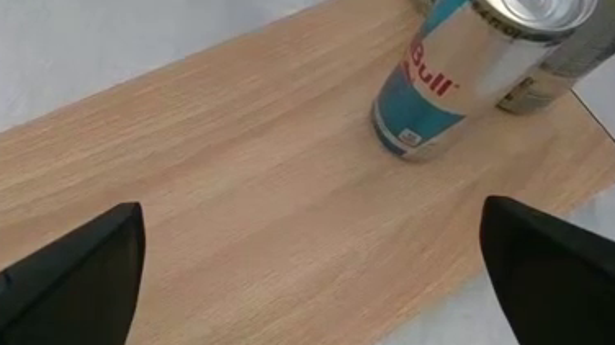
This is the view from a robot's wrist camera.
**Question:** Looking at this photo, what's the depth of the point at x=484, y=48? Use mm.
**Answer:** 223

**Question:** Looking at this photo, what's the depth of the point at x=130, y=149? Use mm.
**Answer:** 286

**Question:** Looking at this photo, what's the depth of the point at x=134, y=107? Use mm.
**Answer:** 296

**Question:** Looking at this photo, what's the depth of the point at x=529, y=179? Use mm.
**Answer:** 331

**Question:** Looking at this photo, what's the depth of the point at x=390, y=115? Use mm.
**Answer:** 296

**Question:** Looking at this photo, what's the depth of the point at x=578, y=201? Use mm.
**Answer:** 332

